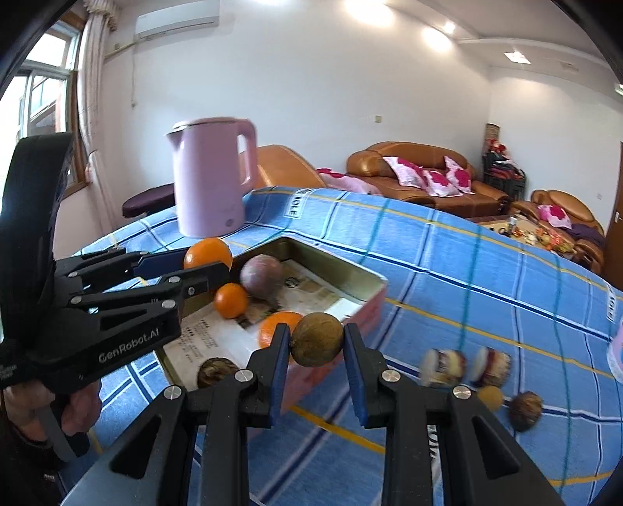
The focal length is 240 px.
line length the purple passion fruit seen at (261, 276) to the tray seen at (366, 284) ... 4.2 inches
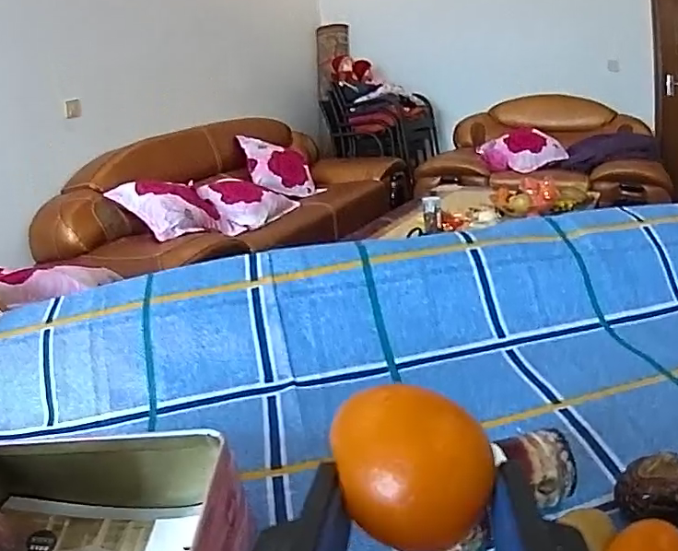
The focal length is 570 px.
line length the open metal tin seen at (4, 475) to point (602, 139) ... 139.9 inches
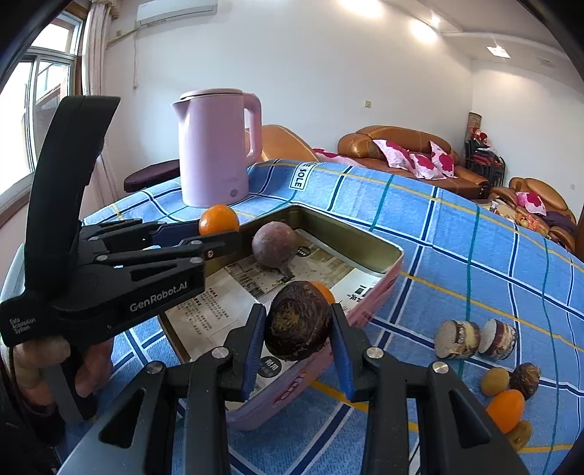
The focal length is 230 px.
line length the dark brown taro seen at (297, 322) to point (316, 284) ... 1.0 inches
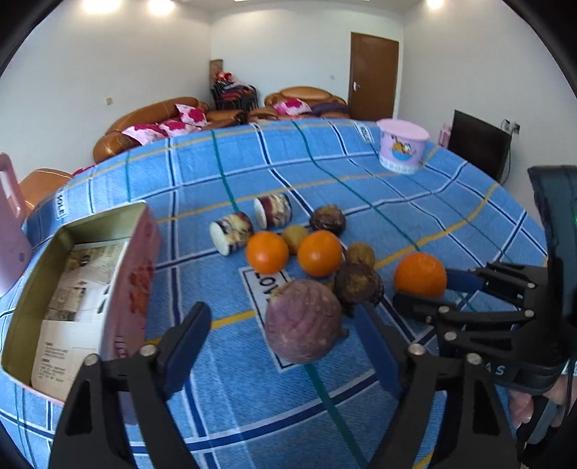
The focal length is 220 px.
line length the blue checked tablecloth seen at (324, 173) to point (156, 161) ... 10.7 inches
